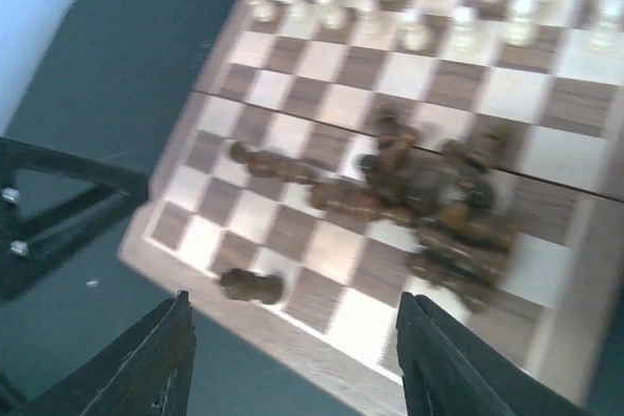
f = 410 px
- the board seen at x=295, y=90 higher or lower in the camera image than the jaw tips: higher
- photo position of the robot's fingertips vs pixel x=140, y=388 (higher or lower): higher
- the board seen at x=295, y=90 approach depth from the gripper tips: 21 centimetres
